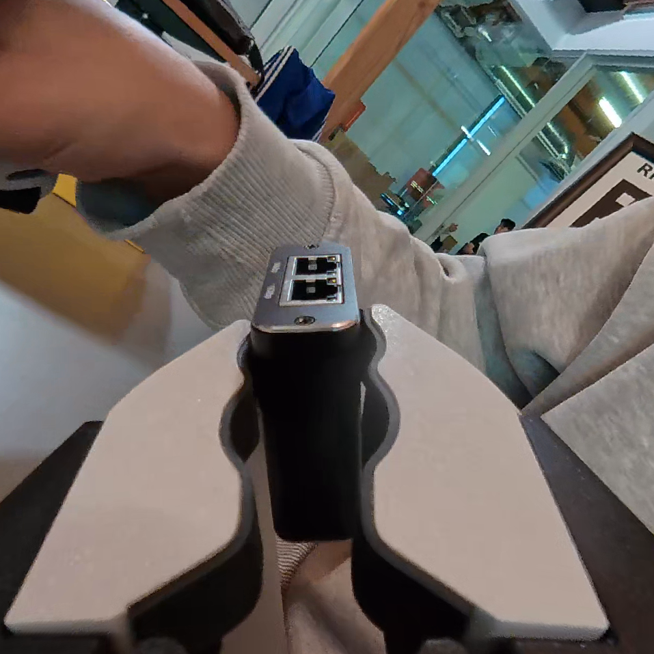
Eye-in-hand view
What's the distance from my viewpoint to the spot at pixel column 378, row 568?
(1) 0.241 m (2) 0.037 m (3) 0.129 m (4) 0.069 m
4

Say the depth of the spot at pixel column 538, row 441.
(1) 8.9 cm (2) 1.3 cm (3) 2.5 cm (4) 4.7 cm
1

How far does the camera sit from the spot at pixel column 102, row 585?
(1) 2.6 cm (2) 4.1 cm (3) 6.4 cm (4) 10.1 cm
3

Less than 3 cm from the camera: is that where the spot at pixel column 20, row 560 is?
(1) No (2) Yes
1

